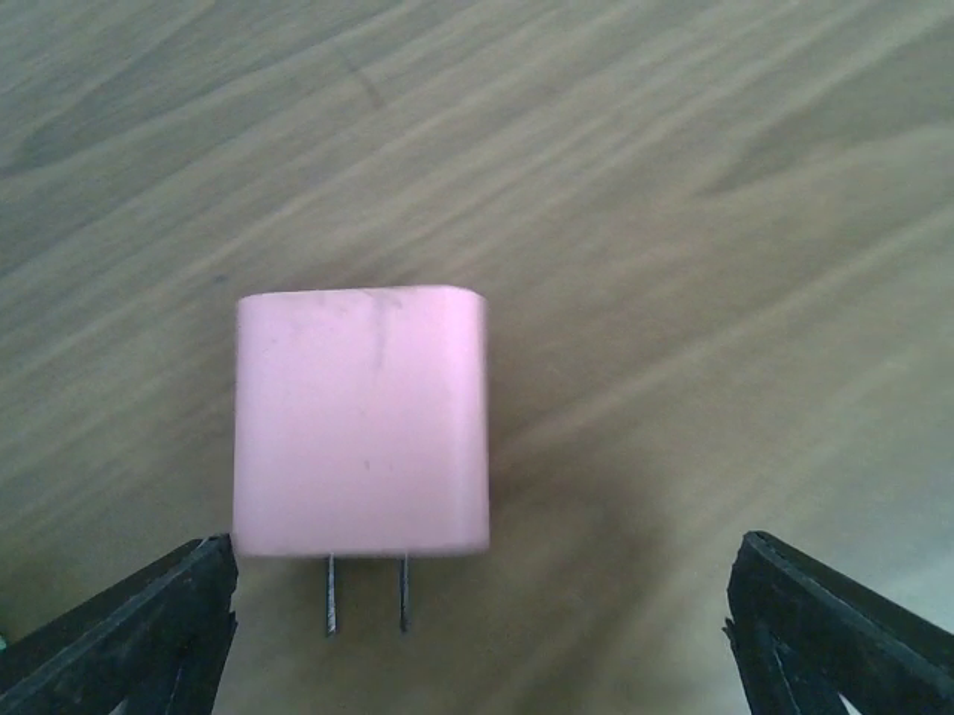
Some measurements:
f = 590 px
<question>Which image direction, right or left, takes a centred tool away from the metal prong at (330,584)?</question>
<answer>right</answer>
<question>To centre the metal prong at (330,584) in the photo, should the metal prong at (330,584) be slid left or right, as seen from the camera?</question>
<answer>right</answer>
